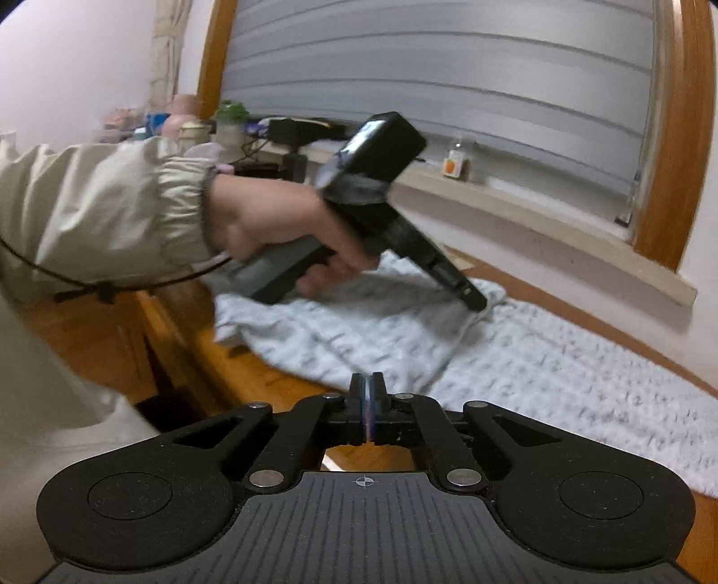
<question>Identify whichever of the spot at (164, 61) and the spot at (546, 284) lies farther from the camera.</question>
<answer>The spot at (164, 61)</answer>
<question>Identify whichever of the spot at (485, 98) and the spot at (598, 355) lies farther from the camera.</question>
<answer>The spot at (485, 98)</answer>
<question>Identify whichever of the spot at (251, 336) and the spot at (625, 179) lies farther from the camera.</question>
<answer>The spot at (625, 179)</answer>
<question>Find the distance between the spot at (612, 309) and the camera. No need to be exact.</question>
<answer>About 15 in</answer>
<question>Calculate the distance from the spot at (485, 98) to the spot at (612, 309). No need to be exact.</question>
<answer>About 16 in</answer>
